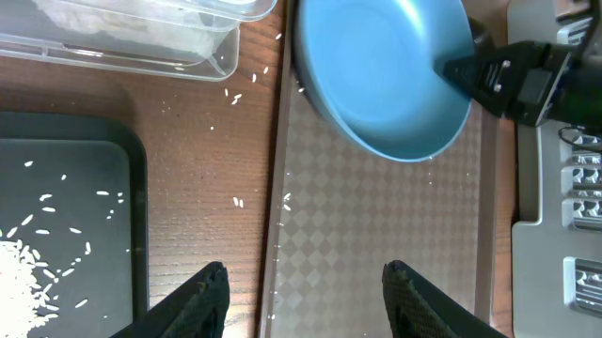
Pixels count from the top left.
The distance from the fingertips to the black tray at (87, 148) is 178 millimetres.
